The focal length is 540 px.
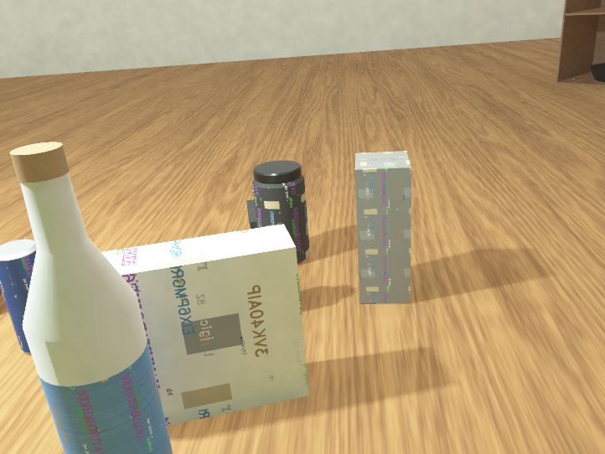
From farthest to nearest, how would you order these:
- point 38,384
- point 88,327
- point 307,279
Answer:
point 307,279
point 38,384
point 88,327

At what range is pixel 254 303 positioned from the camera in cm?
49.5

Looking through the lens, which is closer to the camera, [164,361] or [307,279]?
[164,361]

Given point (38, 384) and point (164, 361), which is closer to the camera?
point (164, 361)

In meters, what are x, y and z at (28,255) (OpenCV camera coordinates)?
(-0.312, 0.032, 0.611)

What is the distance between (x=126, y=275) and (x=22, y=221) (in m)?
0.766

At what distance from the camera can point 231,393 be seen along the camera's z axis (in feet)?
1.726

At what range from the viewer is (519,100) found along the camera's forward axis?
1.832 m

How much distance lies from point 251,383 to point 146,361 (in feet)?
0.533

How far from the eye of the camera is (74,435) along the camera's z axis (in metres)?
0.372

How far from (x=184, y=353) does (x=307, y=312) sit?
0.231 meters

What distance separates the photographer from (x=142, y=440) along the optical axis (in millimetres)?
391

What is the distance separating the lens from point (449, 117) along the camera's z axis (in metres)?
1.668

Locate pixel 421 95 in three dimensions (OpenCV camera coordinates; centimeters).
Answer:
(45.2, -49.9, 205.4)

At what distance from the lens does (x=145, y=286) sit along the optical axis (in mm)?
465

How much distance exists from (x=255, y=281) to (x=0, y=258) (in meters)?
0.318

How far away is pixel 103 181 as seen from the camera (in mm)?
1316

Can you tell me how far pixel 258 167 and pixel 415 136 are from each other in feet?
2.648

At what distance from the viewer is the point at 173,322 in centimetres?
48.4

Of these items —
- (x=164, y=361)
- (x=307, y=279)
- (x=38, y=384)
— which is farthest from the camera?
(x=307, y=279)

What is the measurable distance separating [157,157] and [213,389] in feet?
3.517

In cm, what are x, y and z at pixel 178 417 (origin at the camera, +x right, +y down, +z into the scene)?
(-12.2, 18.6, 52.3)
